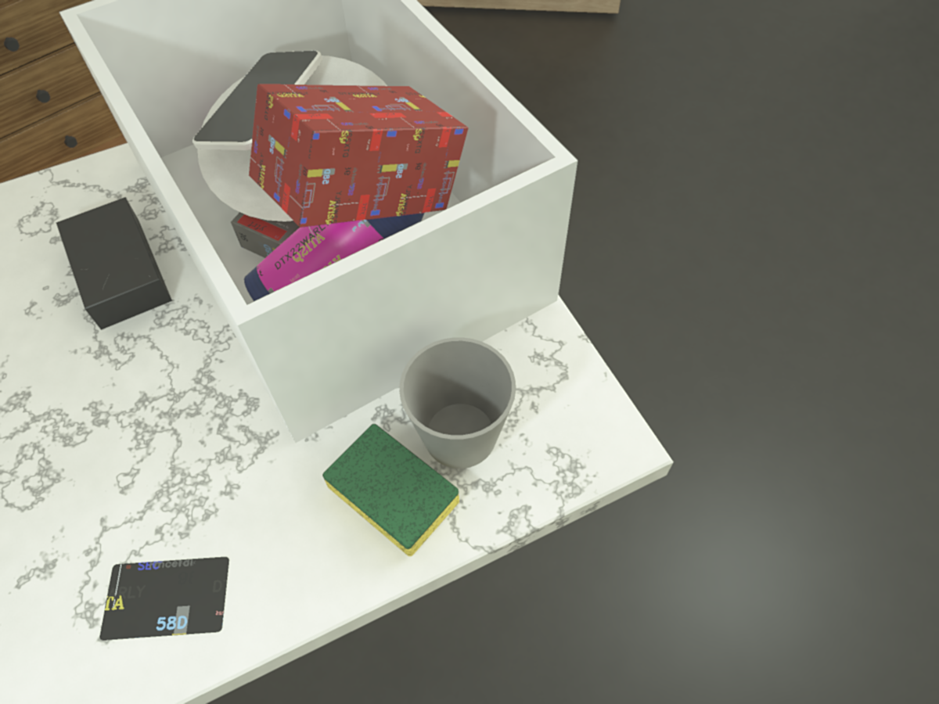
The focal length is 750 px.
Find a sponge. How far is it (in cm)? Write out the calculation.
Pixel: (392, 489)
Opposite edges: (347, 449), (438, 526)
Size in pixels = √((438 − 347)² + (526 − 449)²) = 119 px
True size ≈ 9.2 cm
Depth = focal length × true size / size in pixels = 750 × 9.2 / 119 = 58.0 cm
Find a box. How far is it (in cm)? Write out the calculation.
Pixel: (353, 152)
Opposite edges: (251, 155), (459, 158)
Size in pixels = √((459 − 251)² + (158 − 155)²) = 208 px
True size ≈ 14.8 cm
Depth = focal length × true size / size in pixels = 750 × 14.8 / 208 = 53.4 cm
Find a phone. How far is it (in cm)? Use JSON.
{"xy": [242, 99], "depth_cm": 68.0}
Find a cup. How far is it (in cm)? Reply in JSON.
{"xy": [458, 399], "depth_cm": 61.5}
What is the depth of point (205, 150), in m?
0.69
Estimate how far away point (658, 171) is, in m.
1.97
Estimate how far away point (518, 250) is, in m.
0.58
